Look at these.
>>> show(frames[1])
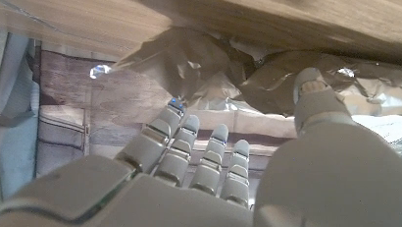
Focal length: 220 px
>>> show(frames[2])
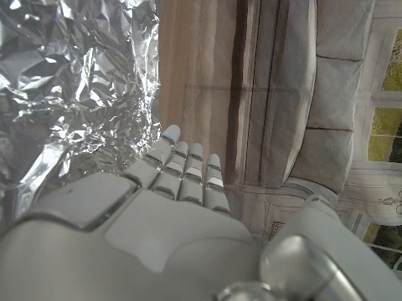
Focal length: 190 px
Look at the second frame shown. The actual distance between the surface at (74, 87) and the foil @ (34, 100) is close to 4 centimetres.
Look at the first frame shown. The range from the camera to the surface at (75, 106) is 72 centimetres.
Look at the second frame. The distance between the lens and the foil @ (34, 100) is 14 centimetres.
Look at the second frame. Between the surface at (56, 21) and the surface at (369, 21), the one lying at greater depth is the surface at (369, 21).
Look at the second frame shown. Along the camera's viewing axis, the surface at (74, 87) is 17 centimetres out.
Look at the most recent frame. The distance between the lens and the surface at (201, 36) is 59 centimetres.
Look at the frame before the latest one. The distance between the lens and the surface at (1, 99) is 63 centimetres.
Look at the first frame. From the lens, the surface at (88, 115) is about 73 centimetres away.
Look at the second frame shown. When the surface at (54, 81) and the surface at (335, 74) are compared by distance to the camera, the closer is the surface at (54, 81).
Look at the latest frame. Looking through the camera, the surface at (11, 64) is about 12 centimetres away.
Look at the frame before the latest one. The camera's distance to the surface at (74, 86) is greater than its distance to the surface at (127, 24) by 44 centimetres.
